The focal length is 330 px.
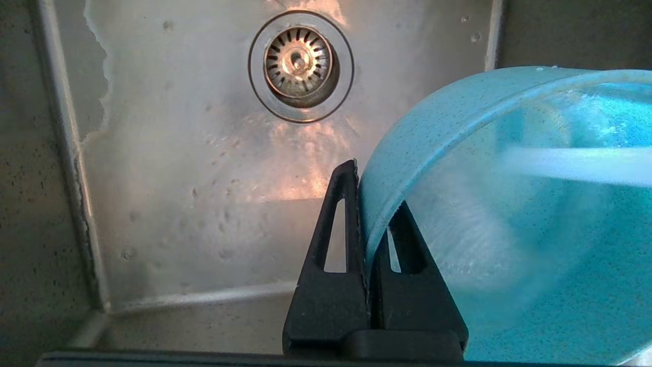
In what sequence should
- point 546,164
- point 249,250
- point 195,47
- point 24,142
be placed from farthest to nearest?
point 249,250 > point 195,47 > point 24,142 > point 546,164

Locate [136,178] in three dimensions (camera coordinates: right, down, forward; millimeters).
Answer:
(-200, -12, 341)

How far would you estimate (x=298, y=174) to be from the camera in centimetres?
39.1

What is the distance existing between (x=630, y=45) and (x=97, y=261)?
21.23 inches

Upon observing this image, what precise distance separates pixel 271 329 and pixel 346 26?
33.4 cm

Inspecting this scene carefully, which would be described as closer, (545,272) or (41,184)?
(545,272)

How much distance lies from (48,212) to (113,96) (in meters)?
0.120

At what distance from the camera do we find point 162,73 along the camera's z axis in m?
0.321

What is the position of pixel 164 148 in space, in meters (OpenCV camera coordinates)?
(-0.171, -0.044, 0.341)

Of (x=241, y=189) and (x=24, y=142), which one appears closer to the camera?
(x=24, y=142)

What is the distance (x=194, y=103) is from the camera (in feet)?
1.107

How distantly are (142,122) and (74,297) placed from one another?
0.606 ft

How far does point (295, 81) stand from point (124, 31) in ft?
0.546

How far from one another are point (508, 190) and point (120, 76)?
1.121 ft

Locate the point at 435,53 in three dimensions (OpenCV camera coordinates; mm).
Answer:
(127, -162, 390)

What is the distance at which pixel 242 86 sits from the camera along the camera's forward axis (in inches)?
13.60

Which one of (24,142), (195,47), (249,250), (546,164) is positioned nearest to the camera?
(546,164)

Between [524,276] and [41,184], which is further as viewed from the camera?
[41,184]

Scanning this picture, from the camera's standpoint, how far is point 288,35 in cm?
34.1

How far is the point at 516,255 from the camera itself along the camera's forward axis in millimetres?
155

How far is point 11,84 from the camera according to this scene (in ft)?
0.813

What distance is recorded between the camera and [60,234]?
0.298 meters

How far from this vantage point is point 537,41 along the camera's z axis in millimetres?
341
